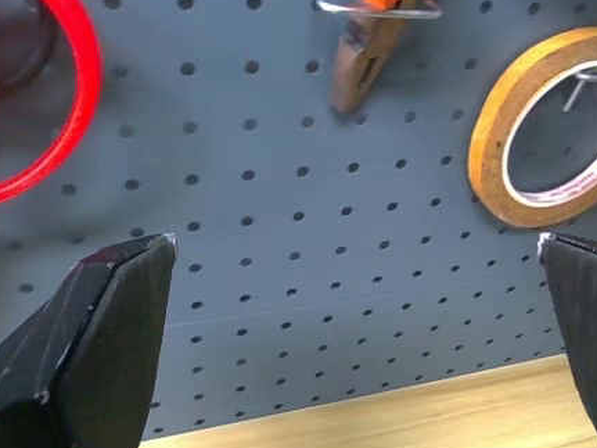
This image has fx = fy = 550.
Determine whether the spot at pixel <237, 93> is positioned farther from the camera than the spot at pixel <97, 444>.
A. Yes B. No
A

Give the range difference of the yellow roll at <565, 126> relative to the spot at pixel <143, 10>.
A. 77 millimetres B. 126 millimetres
A

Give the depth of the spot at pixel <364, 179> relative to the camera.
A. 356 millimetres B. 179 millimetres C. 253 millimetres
C

